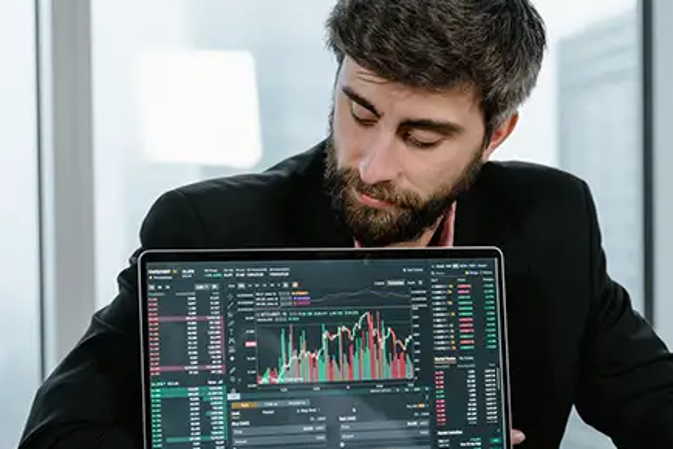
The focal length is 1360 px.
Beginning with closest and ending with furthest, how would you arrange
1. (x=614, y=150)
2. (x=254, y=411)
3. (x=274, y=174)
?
(x=254, y=411)
(x=274, y=174)
(x=614, y=150)

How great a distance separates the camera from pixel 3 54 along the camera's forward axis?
2.47m

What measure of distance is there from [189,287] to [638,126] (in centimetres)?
186

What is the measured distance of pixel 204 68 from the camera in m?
2.57

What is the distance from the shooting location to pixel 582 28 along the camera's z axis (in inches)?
113

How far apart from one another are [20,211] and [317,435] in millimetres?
1326

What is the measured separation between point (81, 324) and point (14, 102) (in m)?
0.42

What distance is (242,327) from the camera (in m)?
1.30

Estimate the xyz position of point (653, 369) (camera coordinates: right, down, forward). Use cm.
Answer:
(41, 19, 172)

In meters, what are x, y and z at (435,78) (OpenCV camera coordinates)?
(0.12, -0.18, 1.67)

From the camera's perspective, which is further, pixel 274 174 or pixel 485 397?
pixel 274 174

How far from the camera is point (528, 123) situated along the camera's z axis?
2.78m

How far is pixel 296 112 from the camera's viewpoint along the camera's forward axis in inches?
103

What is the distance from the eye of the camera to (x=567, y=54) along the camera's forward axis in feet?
9.35

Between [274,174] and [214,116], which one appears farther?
[214,116]

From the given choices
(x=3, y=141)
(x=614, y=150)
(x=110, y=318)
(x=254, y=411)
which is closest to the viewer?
(x=254, y=411)

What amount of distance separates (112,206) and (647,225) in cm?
118

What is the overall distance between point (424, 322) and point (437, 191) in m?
0.44

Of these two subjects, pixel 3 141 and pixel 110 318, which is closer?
pixel 110 318

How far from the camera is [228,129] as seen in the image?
2.59 metres

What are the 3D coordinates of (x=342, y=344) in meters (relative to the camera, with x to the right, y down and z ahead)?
(0.01, 0.12, 1.31)

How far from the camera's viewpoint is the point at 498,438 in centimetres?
134

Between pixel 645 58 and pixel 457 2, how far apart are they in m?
1.35
